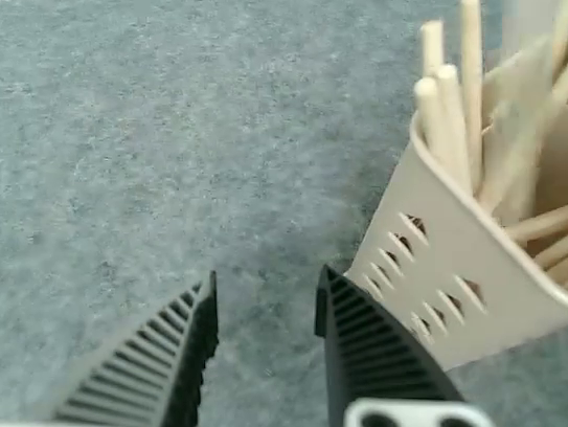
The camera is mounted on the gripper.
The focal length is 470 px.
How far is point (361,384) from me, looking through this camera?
Depth: 9 centimeters.

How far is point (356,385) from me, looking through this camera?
Depth: 9 centimeters.

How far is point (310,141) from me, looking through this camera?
Depth: 30 centimeters.

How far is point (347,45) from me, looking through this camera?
Depth: 32 centimeters.

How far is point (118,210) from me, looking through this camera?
Depth: 27 centimeters.

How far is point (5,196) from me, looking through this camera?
Depth: 26 centimeters.

